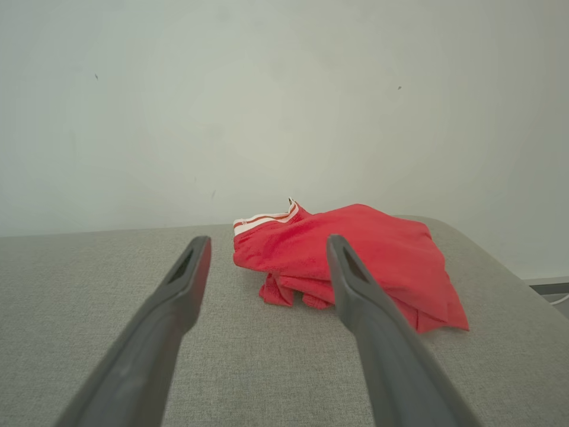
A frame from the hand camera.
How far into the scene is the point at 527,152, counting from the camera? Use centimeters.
~60.5 centimeters

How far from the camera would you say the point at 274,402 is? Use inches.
~8.4 inches

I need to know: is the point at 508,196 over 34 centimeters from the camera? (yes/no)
Yes

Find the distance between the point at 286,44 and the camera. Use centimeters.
~49.8 centimeters

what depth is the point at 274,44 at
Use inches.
~19.6 inches

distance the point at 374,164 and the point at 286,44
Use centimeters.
~28.2 centimeters

